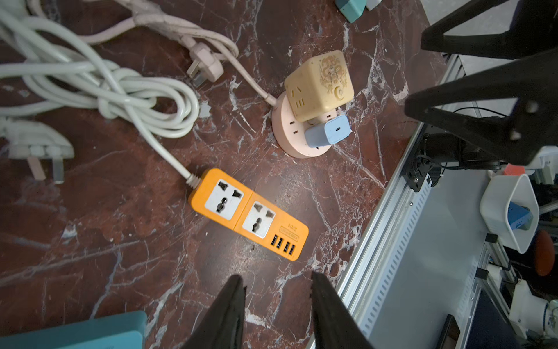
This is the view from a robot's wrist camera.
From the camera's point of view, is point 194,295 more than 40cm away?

no

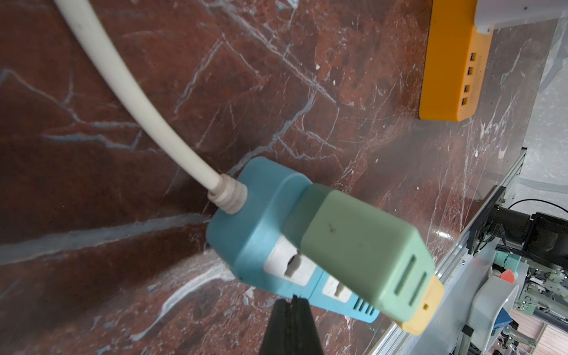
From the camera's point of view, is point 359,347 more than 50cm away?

no

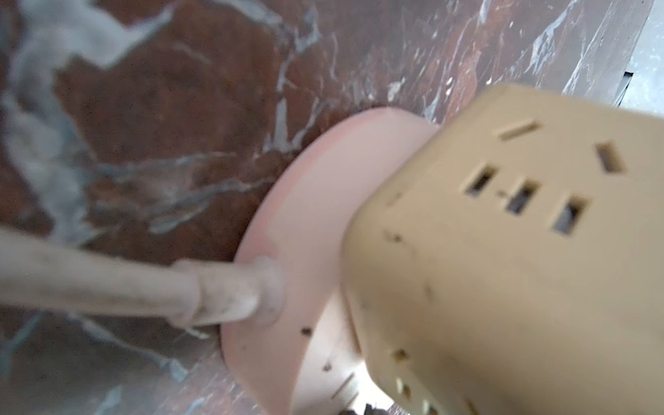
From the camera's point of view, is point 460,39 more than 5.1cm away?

yes

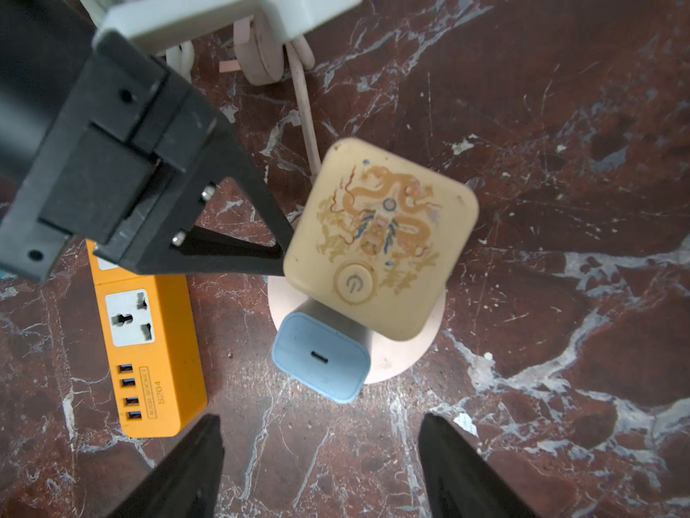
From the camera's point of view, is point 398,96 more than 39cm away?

no

